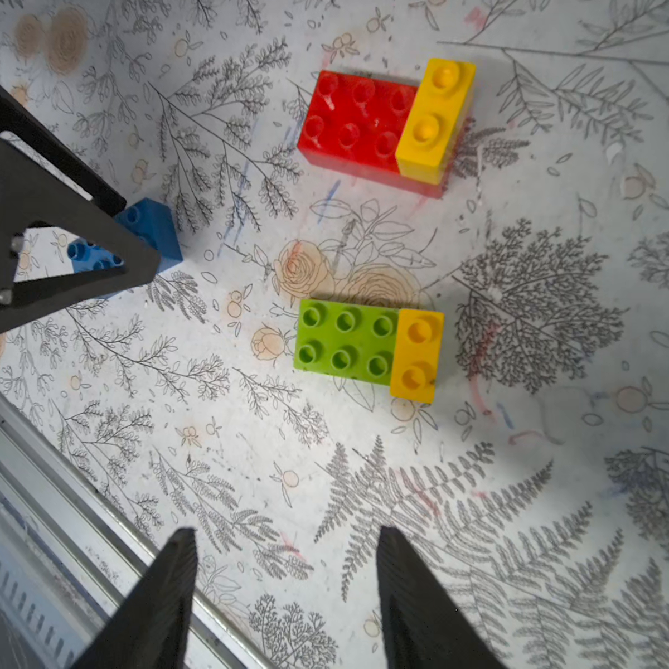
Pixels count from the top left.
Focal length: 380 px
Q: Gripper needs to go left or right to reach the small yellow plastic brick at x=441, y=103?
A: The small yellow plastic brick at x=441, y=103? right.
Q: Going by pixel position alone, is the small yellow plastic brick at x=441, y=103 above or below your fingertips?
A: In the image, the small yellow plastic brick at x=441, y=103 is above the fingertips.
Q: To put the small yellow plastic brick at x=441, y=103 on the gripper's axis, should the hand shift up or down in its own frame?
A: It's up.
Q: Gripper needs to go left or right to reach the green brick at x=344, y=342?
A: The green brick at x=344, y=342? right.
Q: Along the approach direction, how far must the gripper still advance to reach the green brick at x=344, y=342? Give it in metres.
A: Still 0.088 m.
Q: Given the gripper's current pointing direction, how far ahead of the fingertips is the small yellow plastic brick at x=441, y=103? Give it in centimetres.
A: 8.3 cm in the pointing direction.
